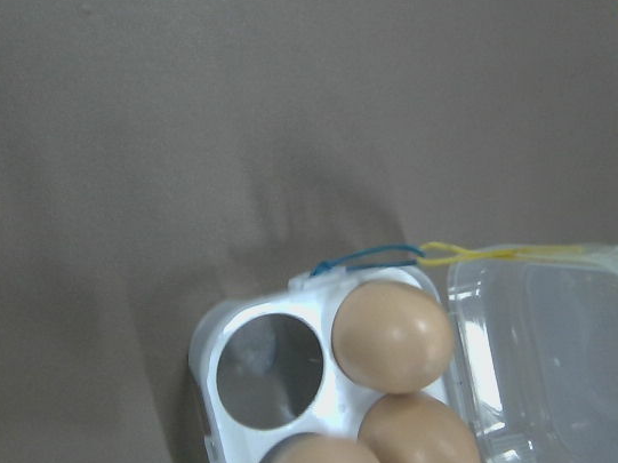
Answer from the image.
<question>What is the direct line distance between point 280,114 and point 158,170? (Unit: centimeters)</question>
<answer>It comes to 5.8cm.</answer>
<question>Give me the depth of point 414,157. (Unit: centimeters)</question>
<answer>That's 25.9cm.</answer>
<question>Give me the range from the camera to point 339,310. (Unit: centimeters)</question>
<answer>The depth is 20.4cm.</answer>
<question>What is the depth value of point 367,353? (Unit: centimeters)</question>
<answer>Depth: 19.3cm.</answer>
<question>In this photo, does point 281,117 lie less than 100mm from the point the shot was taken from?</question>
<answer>No.</answer>
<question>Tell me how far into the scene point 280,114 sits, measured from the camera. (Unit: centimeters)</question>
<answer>I'd say 23.2cm.</answer>
